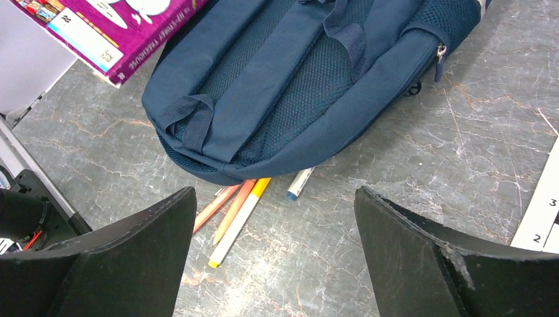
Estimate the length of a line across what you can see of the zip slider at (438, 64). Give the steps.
Actual size ≈ 3.9 cm
Edge pixels: (436, 81), (442, 44)
Size in pixels = √((442 − 436)² + (81 − 44)²) = 37 px
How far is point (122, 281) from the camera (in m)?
0.078
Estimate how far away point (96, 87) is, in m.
0.509
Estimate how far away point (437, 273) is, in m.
0.072
